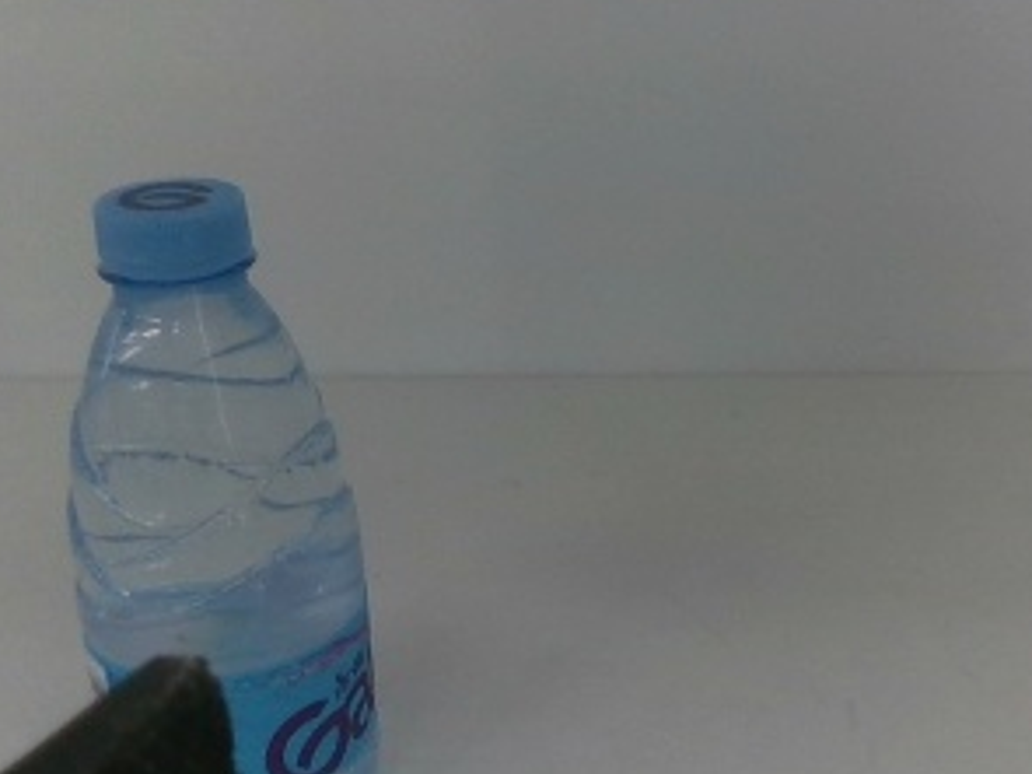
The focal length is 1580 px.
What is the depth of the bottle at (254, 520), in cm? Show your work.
Physical size ≈ 6.4 cm
Opposite edges: (71, 542), (356, 509)
Size in pixels = √((356 - 71)² + (542 - 509)²) = 287 px
Distance from the camera = focal length × physical size / size in pixels = 1580 × 6.4 / 287 = 35.2 cm
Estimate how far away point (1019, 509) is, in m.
0.55
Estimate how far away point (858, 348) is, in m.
0.64
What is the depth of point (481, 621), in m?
0.48
